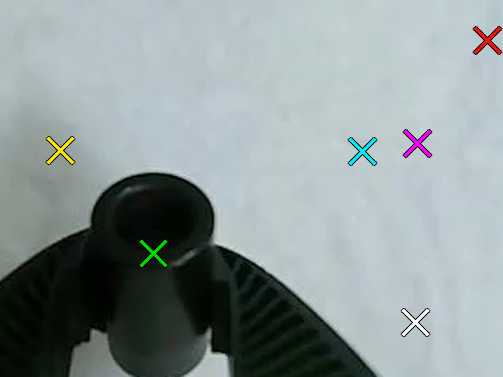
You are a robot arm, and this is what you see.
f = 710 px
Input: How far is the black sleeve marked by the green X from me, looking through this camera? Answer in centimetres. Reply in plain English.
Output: Looks like 10.6 centimeters.
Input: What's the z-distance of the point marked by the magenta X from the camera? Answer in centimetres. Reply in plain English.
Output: Around 15.7 centimeters.
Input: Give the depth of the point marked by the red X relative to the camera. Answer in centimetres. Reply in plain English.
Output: 16.1 centimeters.
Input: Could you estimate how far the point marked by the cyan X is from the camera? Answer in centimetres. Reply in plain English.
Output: Approximately 15.4 centimeters.
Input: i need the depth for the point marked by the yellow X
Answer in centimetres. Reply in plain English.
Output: Estimated at 14.2 centimeters.
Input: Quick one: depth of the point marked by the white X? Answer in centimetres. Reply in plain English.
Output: I'd estimate 15.3 centimeters.
